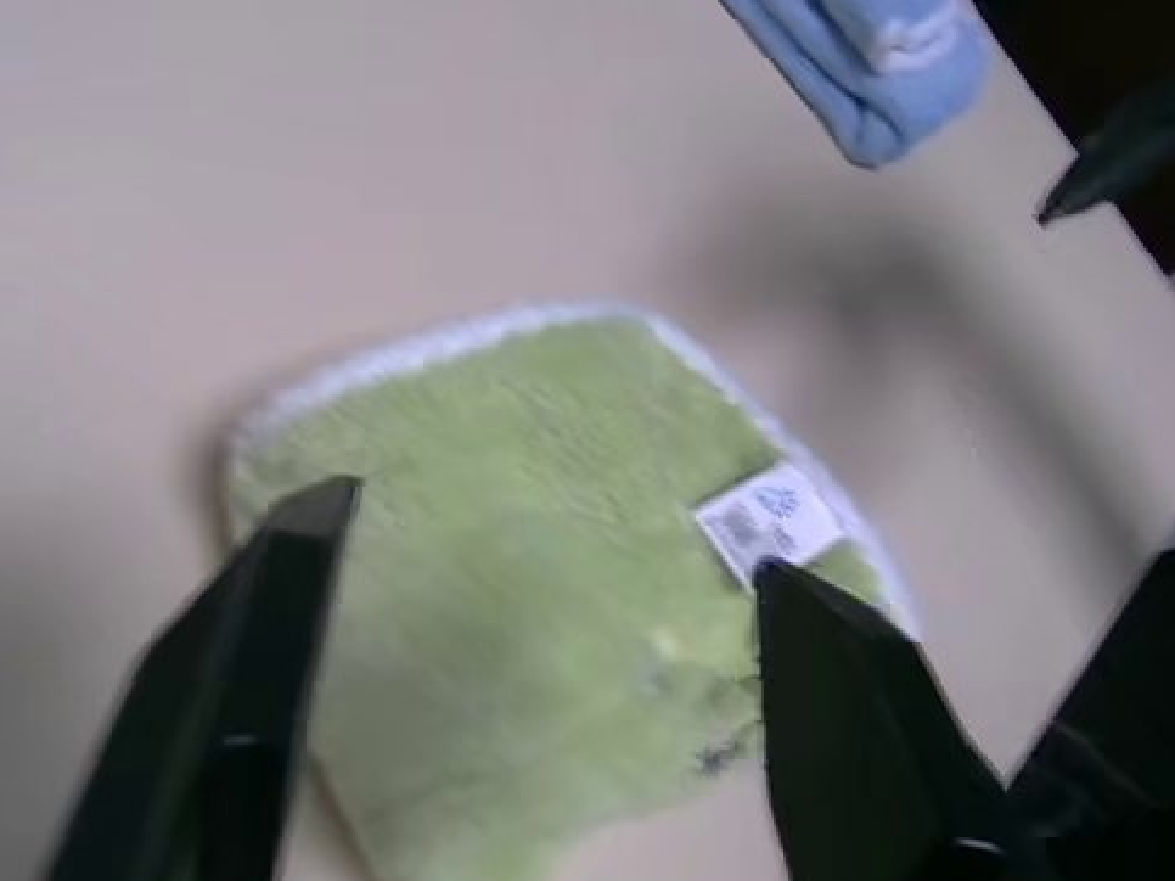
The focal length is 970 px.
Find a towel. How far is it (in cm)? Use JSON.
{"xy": [551, 585], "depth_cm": 24.3}
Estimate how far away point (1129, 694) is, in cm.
156.5
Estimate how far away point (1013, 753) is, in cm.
33.4
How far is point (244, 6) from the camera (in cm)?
29.4
